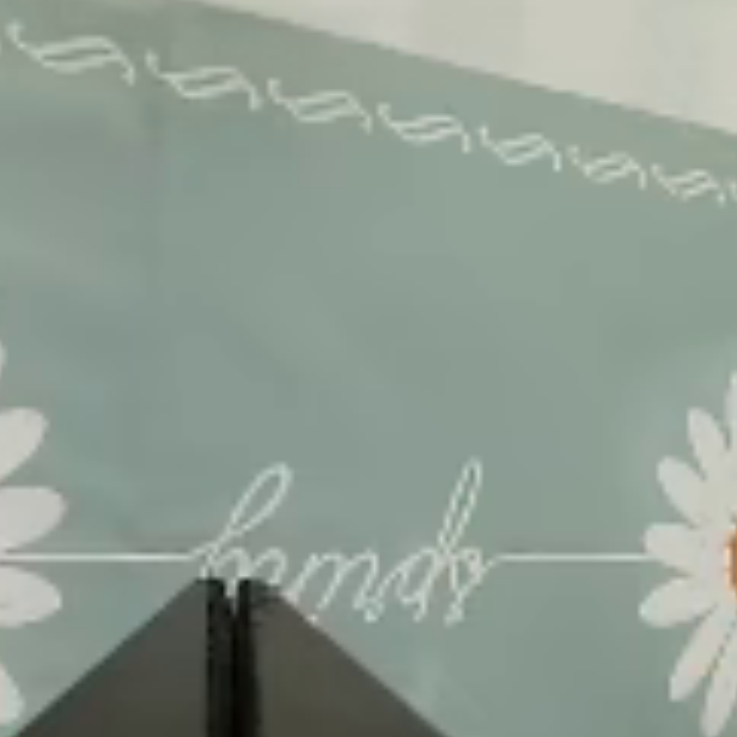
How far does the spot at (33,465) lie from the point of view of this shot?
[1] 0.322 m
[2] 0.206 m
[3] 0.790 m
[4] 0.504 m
[1]
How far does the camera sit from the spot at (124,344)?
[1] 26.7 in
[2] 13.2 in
[2]
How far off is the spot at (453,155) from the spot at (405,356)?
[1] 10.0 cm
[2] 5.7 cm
[2]
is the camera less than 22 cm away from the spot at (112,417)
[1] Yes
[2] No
[2]
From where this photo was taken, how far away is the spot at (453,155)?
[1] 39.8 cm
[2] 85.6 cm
[1]
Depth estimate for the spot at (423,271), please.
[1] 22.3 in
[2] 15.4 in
[2]
